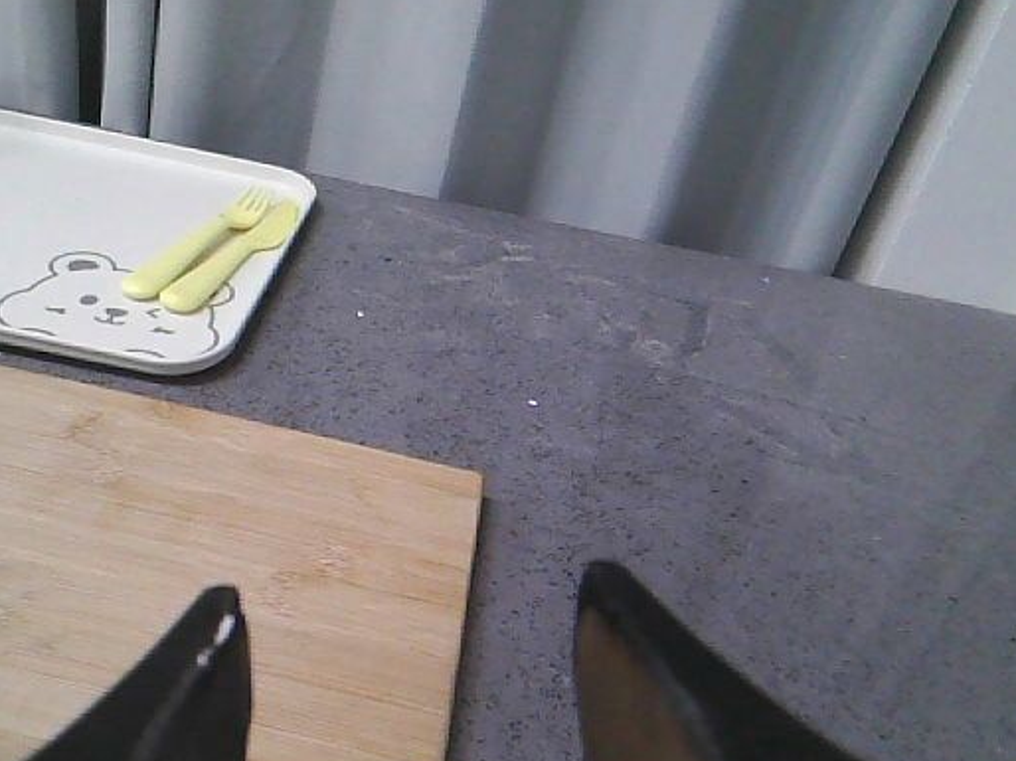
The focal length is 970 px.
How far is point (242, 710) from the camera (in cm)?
9.5
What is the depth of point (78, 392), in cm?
43.7
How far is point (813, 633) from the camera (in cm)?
40.8
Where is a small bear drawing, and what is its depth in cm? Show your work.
Location: (80, 305)
Endpoints: (30, 284), (216, 330)
Apparent span = √((216 − 30)² + (330 − 284)²) = 192 px
Real span ≈ 10.5 cm
Distance from the camera = focal length × real span / apparent span = 970 × 10.5 / 192 = 53.0 cm
